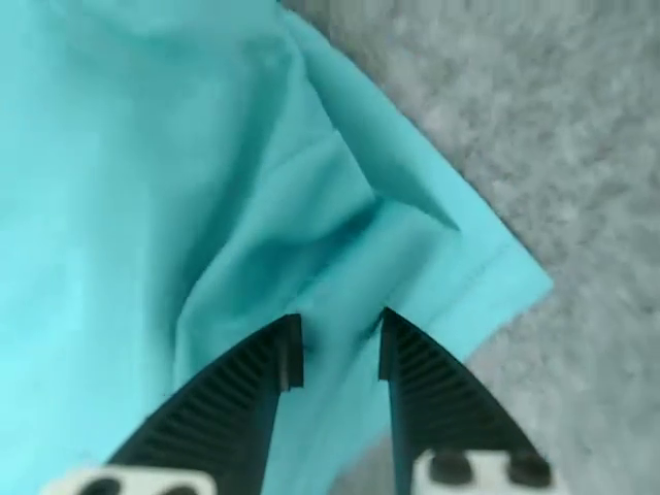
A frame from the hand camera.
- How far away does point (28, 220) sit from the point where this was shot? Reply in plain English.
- The distance between the lens and point (28, 220) is 12.4 cm.
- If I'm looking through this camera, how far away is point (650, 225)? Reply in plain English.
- Seen from the camera, point (650, 225) lies at a depth of 13.2 cm.
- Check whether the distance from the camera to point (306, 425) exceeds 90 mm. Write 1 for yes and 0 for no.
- 1
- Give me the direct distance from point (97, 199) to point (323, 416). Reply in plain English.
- Straight-line distance, point (97, 199) to point (323, 416): 8.6 cm.
